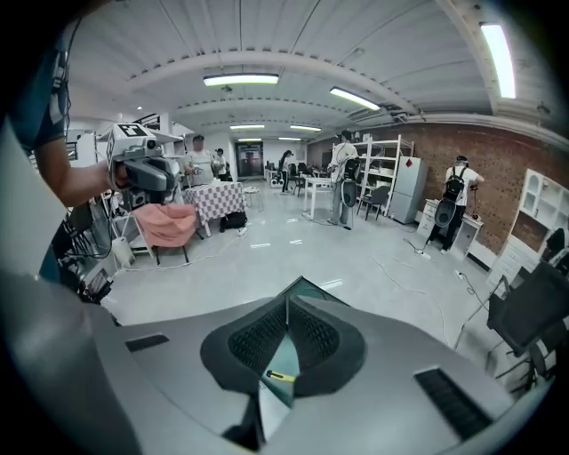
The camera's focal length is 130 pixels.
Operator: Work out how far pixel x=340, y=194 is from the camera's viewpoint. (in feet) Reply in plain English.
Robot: In camera coordinates, pixel x=340, y=194 has a depth of 9.0 feet.
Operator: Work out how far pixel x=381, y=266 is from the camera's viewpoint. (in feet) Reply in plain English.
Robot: In camera coordinates, pixel x=381, y=266 has a depth of 5.8 feet.
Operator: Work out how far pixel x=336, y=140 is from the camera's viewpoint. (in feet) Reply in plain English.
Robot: In camera coordinates, pixel x=336, y=140 has a depth of 19.2 feet.
